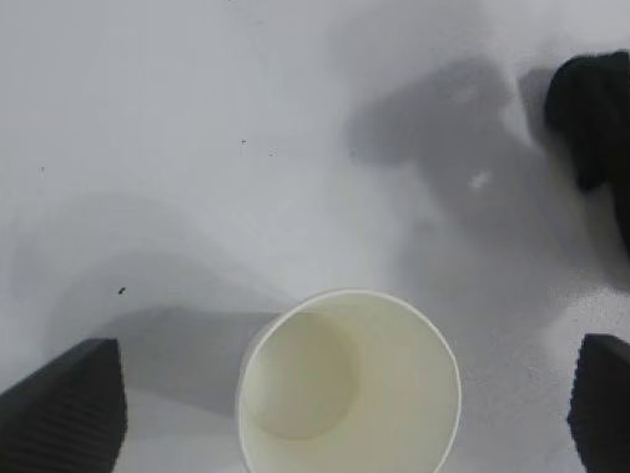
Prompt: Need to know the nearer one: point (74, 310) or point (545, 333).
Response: Point (74, 310).

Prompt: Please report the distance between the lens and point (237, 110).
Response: 10.2 inches.

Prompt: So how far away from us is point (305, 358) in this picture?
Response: 10.1 inches.

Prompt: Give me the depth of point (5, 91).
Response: 9.5 inches.

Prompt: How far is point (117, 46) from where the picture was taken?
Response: 9.9 inches.

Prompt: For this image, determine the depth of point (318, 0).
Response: 10.7 inches.

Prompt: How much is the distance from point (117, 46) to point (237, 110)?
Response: 2.0 inches.

